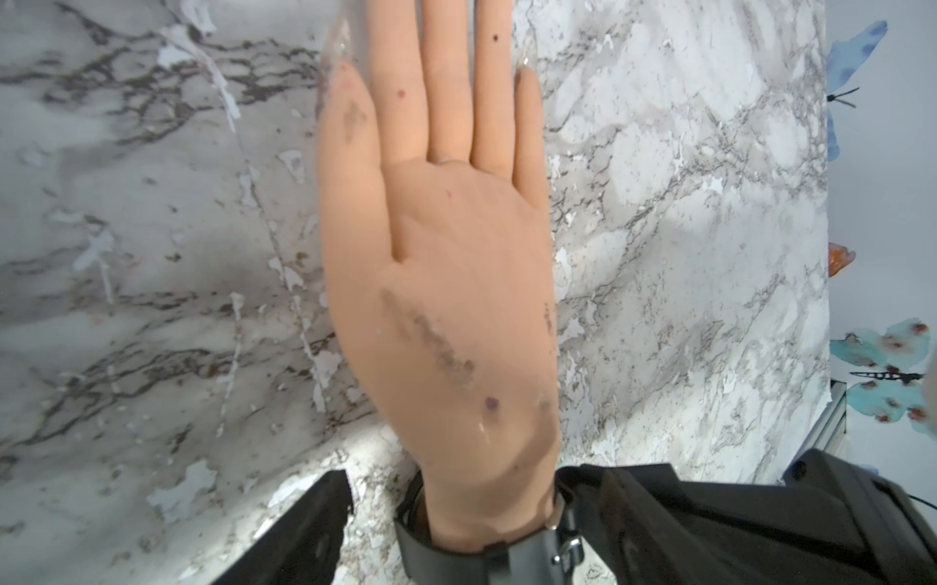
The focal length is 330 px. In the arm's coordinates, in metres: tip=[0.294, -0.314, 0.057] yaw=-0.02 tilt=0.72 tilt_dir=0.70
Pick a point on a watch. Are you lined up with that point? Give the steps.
Watch: at (456, 559)
Spot straight below the gripper: (472, 484)
Offset right in the picture ≈ -0.003 m
Offset up in the picture ≈ -0.024 m
Picture right, in the arm's axes = (cos(yaw), sin(yaw)) = (cos(-0.02), sin(-0.02)) = (1.000, -0.020)
Picture up, in the arm's axes = (-sin(yaw), cos(yaw)) = (0.020, 1.000)
Move = offset right · picture right + offset up · picture up = -0.003 · (1.000, -0.020) + (-0.024) · (0.020, 1.000) = (-0.003, -0.024) m
Goal = tip + move = (0.294, -0.314) + (-0.003, -0.024) = (0.291, -0.338) m
Distance to move = √((-0.003)² + (-0.024)²) = 0.024 m
Lined up (within 0.02 m)? 0.024 ≥ 0.02, so no
